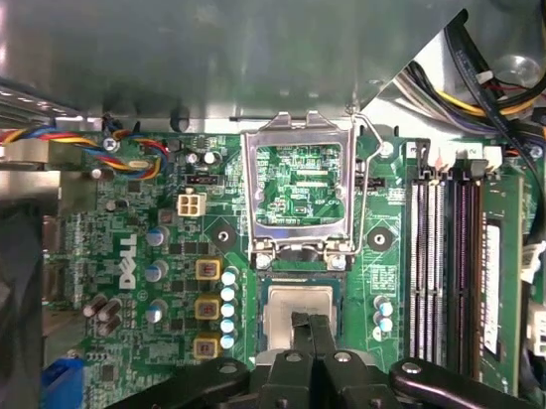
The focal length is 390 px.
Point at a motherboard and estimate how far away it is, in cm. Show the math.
Position in the image: (174, 274)
Edge pixels: (56, 273), (519, 256)
Apparent size = √((519 − 56)² + (273 − 256)²) = 463 px
Real size ≈ 20.7 cm
Depth = focal length × real size ÷ apparent size = 390 × 20.7 ÷ 463 = 17.4 cm
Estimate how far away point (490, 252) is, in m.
0.169
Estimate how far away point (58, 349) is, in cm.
17.0
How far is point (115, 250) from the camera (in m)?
0.191
